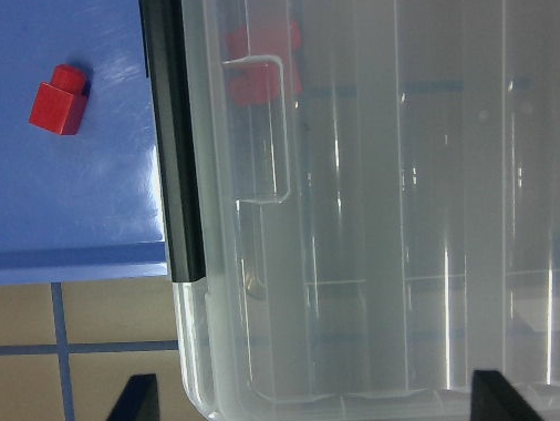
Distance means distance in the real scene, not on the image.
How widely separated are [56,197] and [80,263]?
0.212 feet

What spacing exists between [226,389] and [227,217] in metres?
0.11

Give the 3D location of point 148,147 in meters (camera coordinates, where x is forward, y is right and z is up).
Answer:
(0.464, -0.119, 0.057)

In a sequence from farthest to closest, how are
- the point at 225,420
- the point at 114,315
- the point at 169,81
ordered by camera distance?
the point at 114,315 > the point at 225,420 > the point at 169,81

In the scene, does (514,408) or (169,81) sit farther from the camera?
(169,81)

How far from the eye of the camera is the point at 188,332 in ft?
1.02

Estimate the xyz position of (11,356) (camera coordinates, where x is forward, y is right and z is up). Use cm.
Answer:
(50.3, -26.4, -14.3)

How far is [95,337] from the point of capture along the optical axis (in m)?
0.50

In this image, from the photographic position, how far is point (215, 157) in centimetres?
29.8

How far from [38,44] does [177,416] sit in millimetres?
375

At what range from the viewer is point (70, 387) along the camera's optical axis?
1.671ft

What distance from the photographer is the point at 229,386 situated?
0.32 m

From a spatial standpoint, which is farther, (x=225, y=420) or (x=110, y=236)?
(x=110, y=236)

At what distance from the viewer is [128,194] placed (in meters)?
0.47

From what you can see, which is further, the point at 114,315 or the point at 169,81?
the point at 114,315

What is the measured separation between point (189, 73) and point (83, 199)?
0.24m

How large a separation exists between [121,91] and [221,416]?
0.29 meters

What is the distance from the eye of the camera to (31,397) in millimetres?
511

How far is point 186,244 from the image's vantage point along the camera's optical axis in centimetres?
30.1

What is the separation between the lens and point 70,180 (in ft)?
1.54

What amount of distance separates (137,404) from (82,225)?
38.1cm

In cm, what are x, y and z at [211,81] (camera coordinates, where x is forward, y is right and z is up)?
(29.2, -3.9, 7.4)

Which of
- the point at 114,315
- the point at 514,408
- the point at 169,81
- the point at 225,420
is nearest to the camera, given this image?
the point at 514,408
